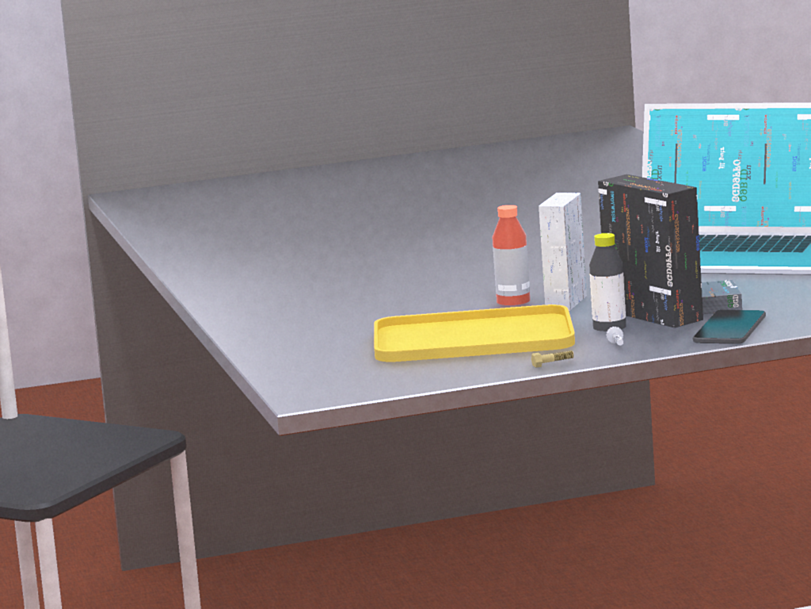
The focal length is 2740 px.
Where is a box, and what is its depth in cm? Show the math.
Pixel: (655, 247)
Edges: (647, 177), (654, 322)
Apparent size = √((654 − 647)² + (322 − 177)²) = 145 px
Physical size ≈ 21.8 cm
Depth = focal length × physical size ÷ apparent size = 2740 × 21.8 ÷ 145 = 411.9 cm
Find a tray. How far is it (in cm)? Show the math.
Pixel: (473, 333)
Edges: (374, 340), (571, 325)
Apparent size = √((571 − 374)² + (340 − 325)²) = 198 px
Physical size ≈ 29.9 cm
Depth = focal length × physical size ÷ apparent size = 2740 × 29.9 ÷ 198 = 413.8 cm
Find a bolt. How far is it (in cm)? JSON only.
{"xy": [614, 335], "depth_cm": 401.5}
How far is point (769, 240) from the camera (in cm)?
453.0
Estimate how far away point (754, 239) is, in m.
4.546
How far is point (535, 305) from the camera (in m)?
4.217
